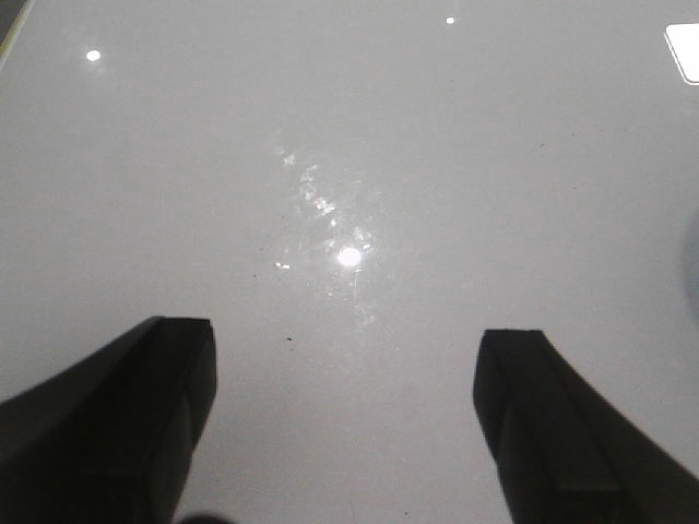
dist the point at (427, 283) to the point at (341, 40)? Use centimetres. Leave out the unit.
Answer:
25.4
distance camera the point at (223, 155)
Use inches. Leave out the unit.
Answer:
16.5
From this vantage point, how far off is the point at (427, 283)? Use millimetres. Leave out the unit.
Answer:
345
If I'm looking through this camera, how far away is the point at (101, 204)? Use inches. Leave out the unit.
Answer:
15.8
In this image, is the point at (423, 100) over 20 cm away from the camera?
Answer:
yep
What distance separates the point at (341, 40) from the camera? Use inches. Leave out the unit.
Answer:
19.0
